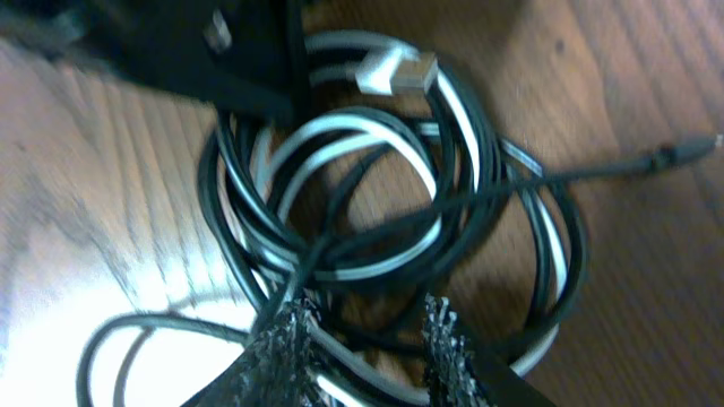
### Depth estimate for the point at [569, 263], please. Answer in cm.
roughly 13.1 centimeters

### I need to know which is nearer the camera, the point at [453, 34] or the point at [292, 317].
the point at [292, 317]

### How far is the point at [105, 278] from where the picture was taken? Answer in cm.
roughly 14.8 centimeters

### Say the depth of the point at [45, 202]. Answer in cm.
roughly 15.6 centimeters

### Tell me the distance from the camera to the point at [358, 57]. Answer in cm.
roughly 13.5 centimeters

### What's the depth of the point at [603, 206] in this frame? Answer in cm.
roughly 13.3 centimeters

